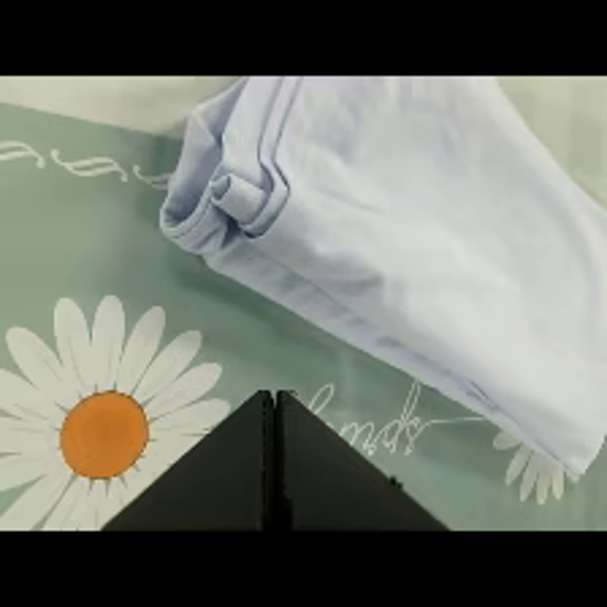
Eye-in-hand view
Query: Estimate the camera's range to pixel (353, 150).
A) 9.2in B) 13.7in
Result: B
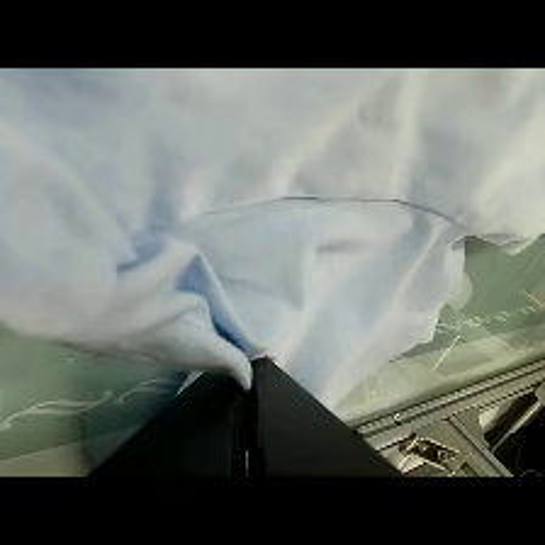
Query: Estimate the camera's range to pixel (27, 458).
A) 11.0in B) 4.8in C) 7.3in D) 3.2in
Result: C
